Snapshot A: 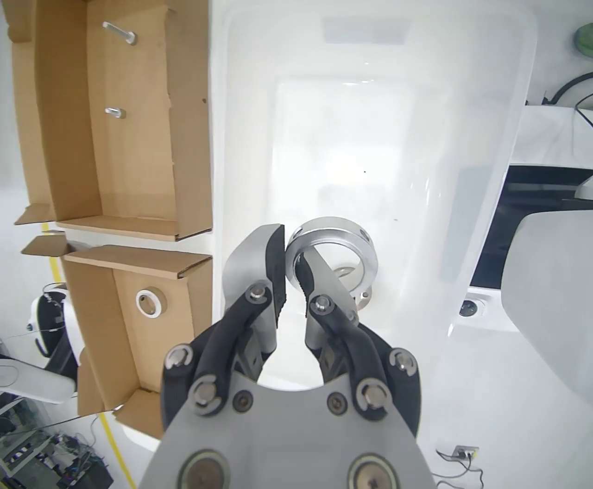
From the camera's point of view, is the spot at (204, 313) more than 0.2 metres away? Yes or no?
yes
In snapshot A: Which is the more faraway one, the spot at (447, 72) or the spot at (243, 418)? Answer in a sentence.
Of the spot at (447, 72) and the spot at (243, 418), the camera is farther from the spot at (447, 72).
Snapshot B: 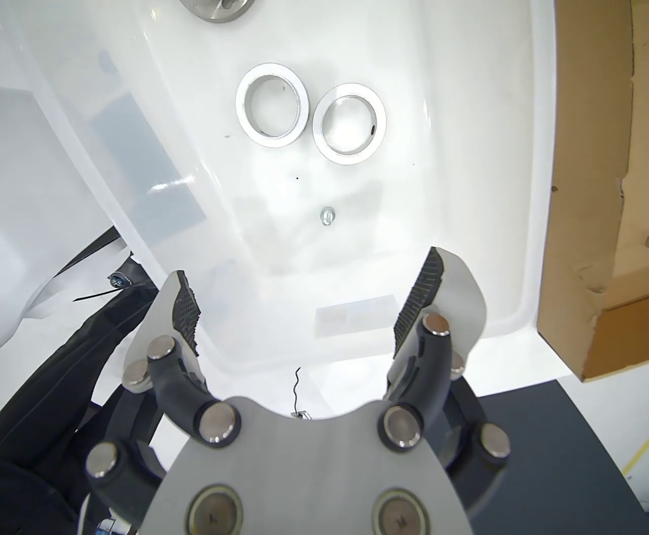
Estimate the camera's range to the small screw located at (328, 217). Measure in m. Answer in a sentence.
From where the picture was taken, the small screw located at (328, 217) is about 0.205 metres away.
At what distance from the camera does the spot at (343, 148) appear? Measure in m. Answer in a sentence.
The range from the camera to the spot at (343, 148) is 0.180 metres.
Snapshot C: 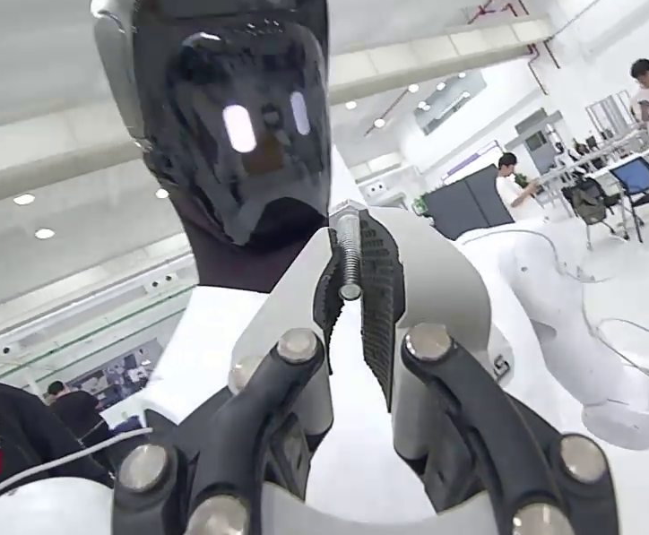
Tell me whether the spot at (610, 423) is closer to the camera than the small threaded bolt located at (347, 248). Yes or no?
no
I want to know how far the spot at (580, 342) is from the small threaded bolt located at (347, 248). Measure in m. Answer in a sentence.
From the spot at (580, 342) to the small threaded bolt located at (347, 248) it is 0.463 metres.
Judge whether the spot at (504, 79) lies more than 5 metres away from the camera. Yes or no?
yes
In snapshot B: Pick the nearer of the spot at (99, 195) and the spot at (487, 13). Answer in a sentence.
Of the spot at (99, 195) and the spot at (487, 13), nearest the camera position is the spot at (99, 195).
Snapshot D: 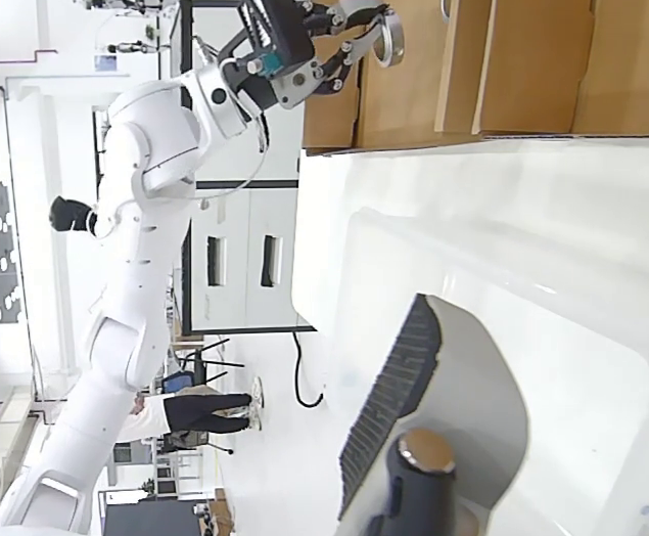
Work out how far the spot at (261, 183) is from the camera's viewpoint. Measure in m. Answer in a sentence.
The picture puts the spot at (261, 183) at a depth of 1.097 metres.
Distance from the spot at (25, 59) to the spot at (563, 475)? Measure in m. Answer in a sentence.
As the crow flies, the spot at (563, 475) to the spot at (25, 59) is 6.840 metres.
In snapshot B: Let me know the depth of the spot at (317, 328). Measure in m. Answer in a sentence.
In camera coordinates, the spot at (317, 328) has a depth of 0.173 metres.
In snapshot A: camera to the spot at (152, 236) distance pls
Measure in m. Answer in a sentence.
The spot at (152, 236) has a depth from the camera of 0.239 metres.
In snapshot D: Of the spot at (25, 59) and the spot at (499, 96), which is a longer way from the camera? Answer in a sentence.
Between the spot at (499, 96) and the spot at (25, 59), the one that lies farther from the camera is the spot at (25, 59).
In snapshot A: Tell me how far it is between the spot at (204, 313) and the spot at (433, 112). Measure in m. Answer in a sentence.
The 3D distance between the spot at (204, 313) and the spot at (433, 112) comes to 0.343 metres.
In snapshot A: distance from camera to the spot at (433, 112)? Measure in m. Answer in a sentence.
The camera is separated from the spot at (433, 112) by 0.203 metres.
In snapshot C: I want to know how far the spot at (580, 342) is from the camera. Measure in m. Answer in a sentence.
The spot at (580, 342) is at a depth of 0.474 metres.
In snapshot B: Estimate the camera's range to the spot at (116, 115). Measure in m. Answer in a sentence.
The camera is separated from the spot at (116, 115) by 0.180 metres.
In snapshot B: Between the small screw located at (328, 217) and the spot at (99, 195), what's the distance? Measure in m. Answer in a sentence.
The spot at (99, 195) lies at a distance from the small screw located at (328, 217) of about 0.147 metres.
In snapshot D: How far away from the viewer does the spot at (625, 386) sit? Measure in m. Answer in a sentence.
Looking through the camera, the spot at (625, 386) is about 0.332 metres away.
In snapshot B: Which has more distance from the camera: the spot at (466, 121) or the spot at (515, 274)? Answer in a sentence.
Comparing the spot at (515, 274) with the spot at (466, 121), the object at greater depth is the spot at (515, 274).
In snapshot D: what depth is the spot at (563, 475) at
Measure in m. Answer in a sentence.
Along the camera's viewing axis, the spot at (563, 475) is 0.370 metres out.
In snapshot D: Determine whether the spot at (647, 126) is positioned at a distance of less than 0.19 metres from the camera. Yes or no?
no
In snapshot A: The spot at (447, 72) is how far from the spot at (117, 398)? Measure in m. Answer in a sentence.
The real-world distance between the spot at (117, 398) and the spot at (447, 72) is approximately 0.689 metres.
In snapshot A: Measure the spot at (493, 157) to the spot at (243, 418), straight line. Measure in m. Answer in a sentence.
The actual distance between the spot at (493, 157) and the spot at (243, 418) is close to 0.283 metres.
